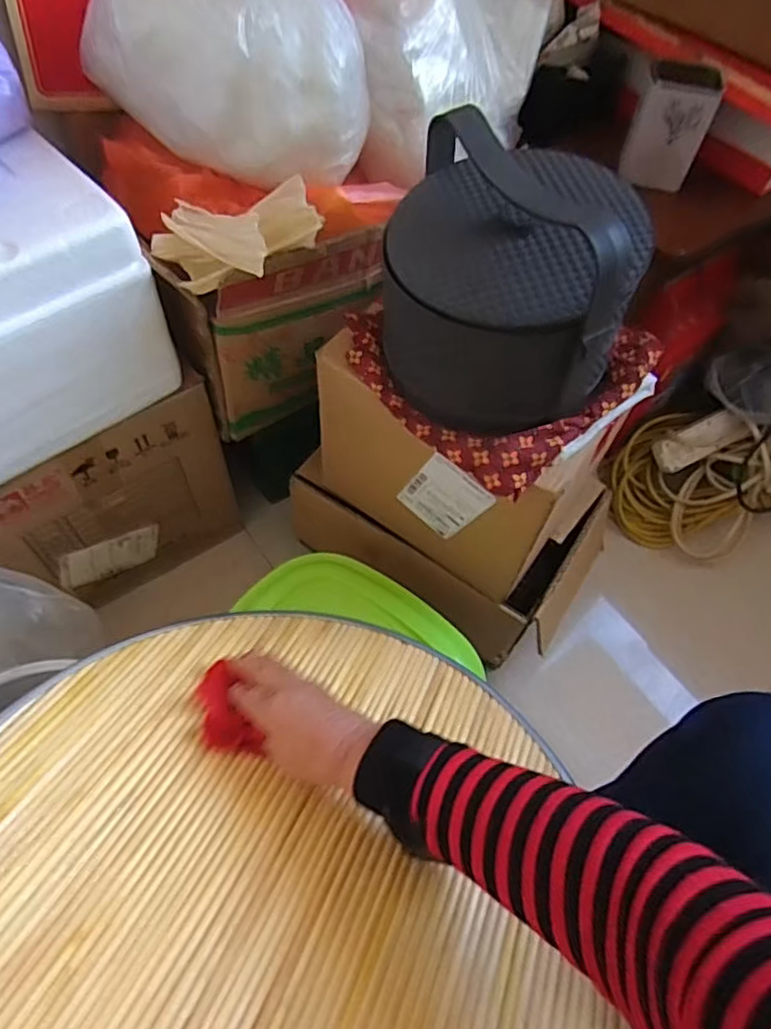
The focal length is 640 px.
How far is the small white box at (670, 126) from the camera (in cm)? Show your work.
Edge pixels: (692, 64), (648, 189)
Actual span ≈ 16.2 cm
Span in pixels = √((692 − 648)² + (189 − 64)²) = 133 px
Depth = focal length × actual span / span in pixels = 640 × 16.2 / 133 = 78.0 cm
